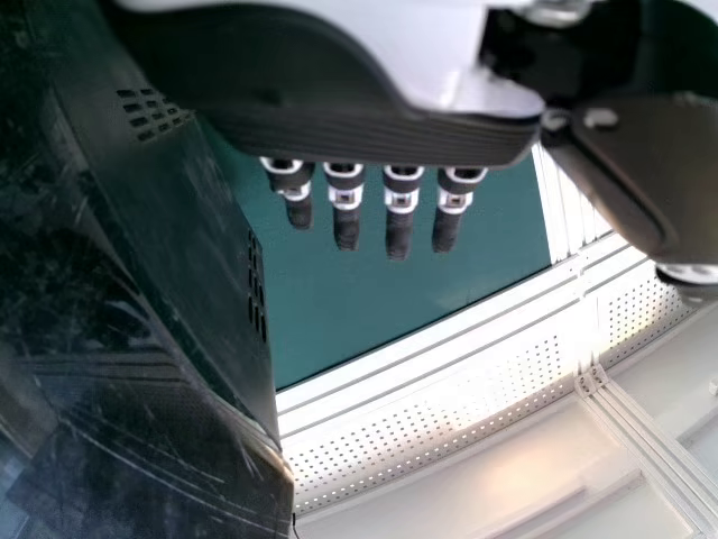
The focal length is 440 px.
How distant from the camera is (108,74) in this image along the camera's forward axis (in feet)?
0.523

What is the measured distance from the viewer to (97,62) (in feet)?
0.493
